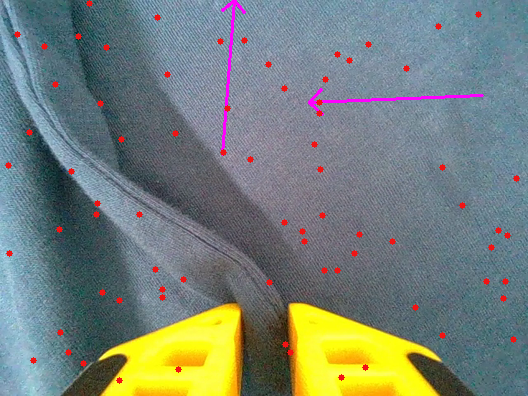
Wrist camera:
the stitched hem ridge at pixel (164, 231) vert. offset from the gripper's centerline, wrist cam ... 1.1 in up
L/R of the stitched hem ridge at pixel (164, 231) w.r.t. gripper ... left
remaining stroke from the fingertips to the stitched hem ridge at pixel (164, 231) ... 0.2 in
